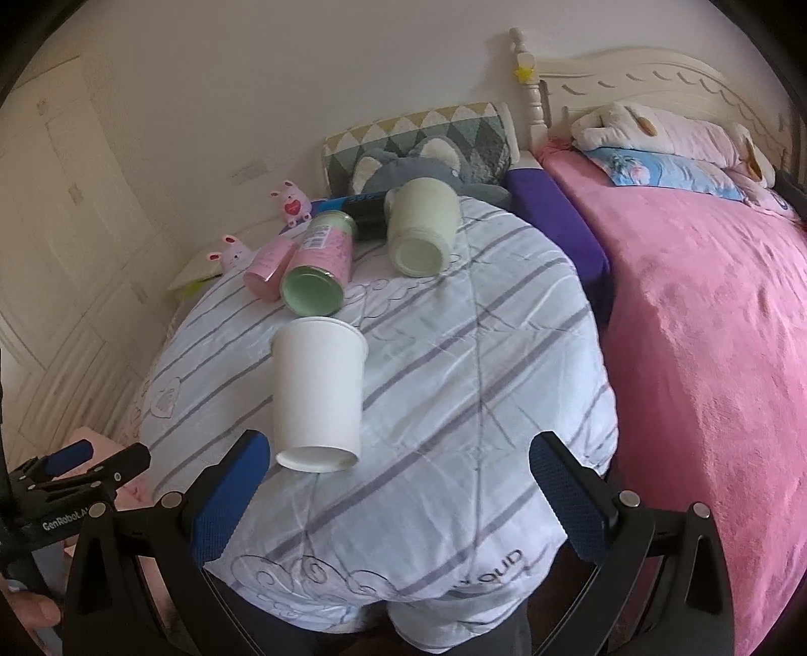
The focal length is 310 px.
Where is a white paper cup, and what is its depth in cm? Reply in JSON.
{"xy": [319, 393], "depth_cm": 17.8}
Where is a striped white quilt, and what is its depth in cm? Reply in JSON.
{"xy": [453, 404], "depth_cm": 20.6}
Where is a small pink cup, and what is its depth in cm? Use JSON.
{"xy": [269, 268], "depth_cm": 34.6}
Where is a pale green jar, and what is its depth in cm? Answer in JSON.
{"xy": [420, 228], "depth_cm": 28.0}
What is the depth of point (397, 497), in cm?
17.2
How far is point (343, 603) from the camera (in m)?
0.16
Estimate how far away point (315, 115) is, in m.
1.00
